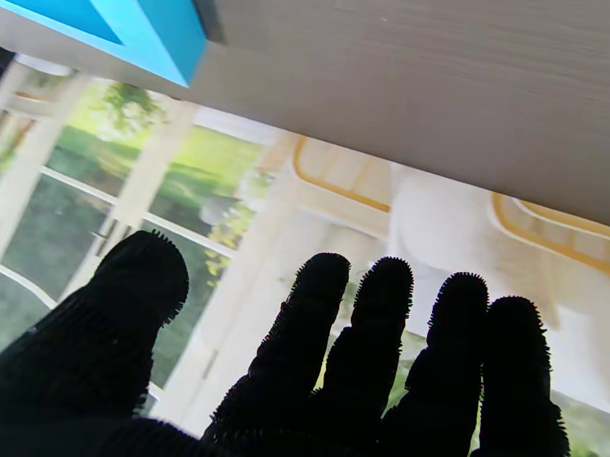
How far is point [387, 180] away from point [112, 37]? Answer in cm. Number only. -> 34.2
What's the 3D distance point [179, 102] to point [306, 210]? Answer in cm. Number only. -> 32.3
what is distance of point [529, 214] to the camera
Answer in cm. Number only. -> 40.8
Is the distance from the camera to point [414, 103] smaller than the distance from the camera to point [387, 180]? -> yes
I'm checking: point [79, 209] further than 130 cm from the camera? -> no
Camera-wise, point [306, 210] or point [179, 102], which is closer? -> point [306, 210]
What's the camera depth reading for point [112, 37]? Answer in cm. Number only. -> 34.1
